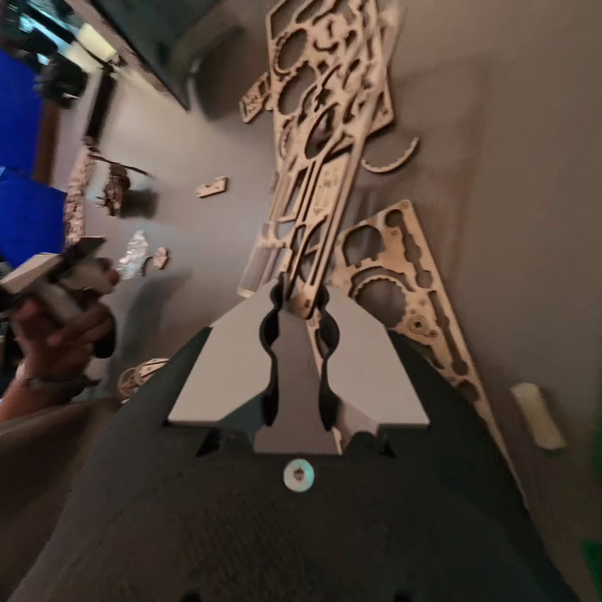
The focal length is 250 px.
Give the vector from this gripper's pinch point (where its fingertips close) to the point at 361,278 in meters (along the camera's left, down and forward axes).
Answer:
(-0.040, 0.000, 0.013)

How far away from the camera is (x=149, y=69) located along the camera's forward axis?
23.5 cm

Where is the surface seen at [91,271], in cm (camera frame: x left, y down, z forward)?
(23.8, -3.4, 28.7)

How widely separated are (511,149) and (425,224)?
0.050 meters

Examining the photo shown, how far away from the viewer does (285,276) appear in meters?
0.136

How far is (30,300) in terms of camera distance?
0.257m

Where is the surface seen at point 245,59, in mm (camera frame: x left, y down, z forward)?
(55, -240, 252)

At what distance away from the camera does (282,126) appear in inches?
8.30

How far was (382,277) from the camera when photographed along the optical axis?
155mm

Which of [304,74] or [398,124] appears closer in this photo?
[398,124]

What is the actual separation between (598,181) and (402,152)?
0.090 m

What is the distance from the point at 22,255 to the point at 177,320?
0.533 meters

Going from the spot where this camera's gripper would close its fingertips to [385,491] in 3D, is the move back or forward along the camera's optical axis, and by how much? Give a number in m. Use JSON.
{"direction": "back", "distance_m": 0.105}

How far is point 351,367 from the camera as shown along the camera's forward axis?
0.257 ft

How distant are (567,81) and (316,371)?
0.198 metres

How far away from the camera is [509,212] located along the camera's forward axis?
0.124 meters

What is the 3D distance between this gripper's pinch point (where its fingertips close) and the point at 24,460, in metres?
0.359

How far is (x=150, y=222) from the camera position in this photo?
345 mm

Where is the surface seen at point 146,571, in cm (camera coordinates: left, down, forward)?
(2.4, 4.2, 3.9)

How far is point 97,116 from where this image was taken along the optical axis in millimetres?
477

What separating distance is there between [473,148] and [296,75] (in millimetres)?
160

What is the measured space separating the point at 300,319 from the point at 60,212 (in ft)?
2.367

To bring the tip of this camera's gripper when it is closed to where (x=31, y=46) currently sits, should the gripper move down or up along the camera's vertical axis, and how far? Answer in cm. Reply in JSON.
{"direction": "up", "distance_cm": 54.0}

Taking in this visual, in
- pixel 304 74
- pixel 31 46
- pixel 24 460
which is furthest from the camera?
pixel 31 46

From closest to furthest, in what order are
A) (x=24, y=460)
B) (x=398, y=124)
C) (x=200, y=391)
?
(x=200, y=391) → (x=398, y=124) → (x=24, y=460)

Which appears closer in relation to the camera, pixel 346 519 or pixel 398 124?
pixel 346 519
